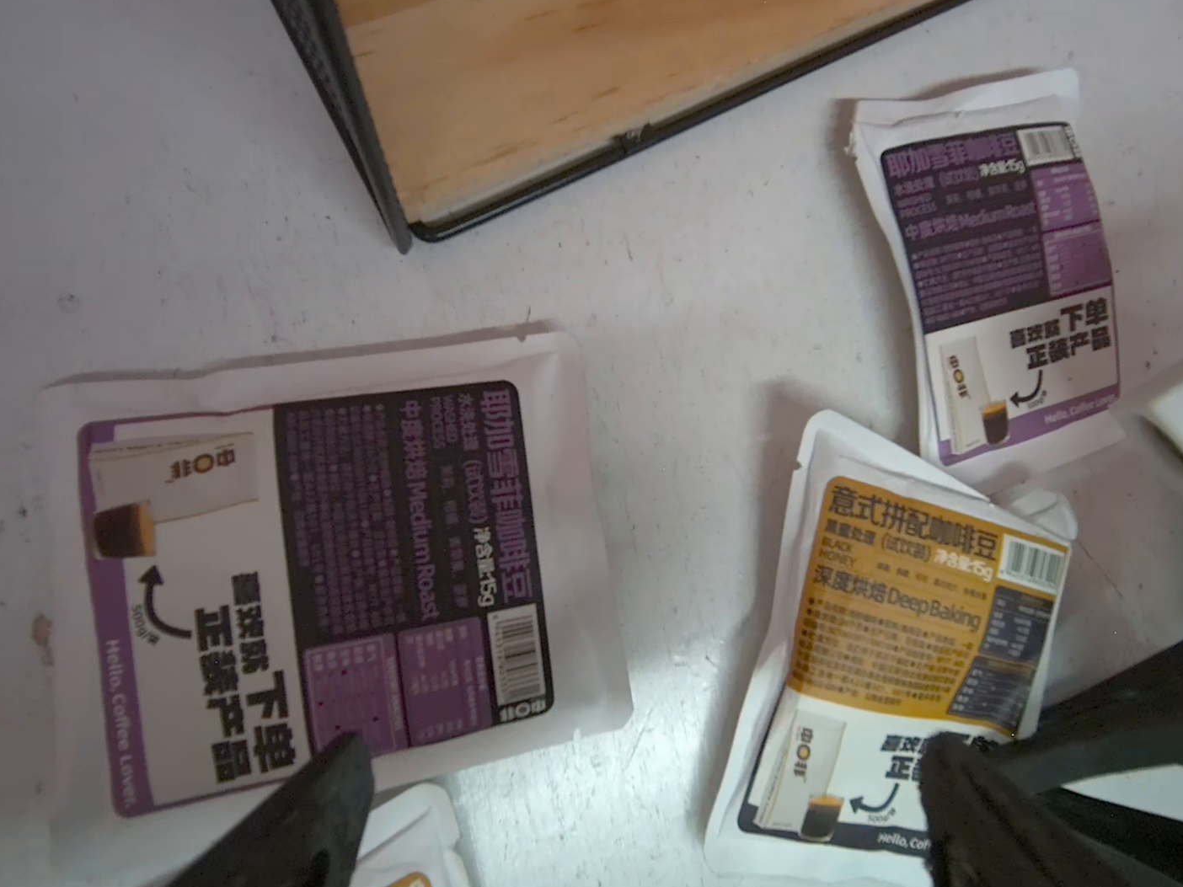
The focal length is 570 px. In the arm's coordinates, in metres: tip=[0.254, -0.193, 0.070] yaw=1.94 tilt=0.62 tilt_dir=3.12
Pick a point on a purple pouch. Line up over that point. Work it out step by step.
Purple pouch: at (318, 580)
Where the gripper would land: (587, 677)
Error right in the image ≈ -0.063 m
Error up in the image ≈ 0.025 m
Image right, in the arm's axes = (cos(yaw), sin(yaw)) = (cos(1.94), sin(1.94)) = (-0.361, 0.933)
Image up, in the arm's axes = (-sin(yaw), cos(yaw)) = (-0.933, -0.361)
Move = error right × image right + error up × image up = -0.063 × (-0.361, 0.933) + 0.025 × (-0.933, -0.361) = (-0.001, -0.068) m
Goal = tip + move = (0.254, -0.193) + (-0.001, -0.068) = (0.253, -0.261) m
Length of the move = √((-0.001)² + (-0.068)²) = 0.068 m
Already lined up (within 0.02 m)? 0.068 ≥ 0.02, so no
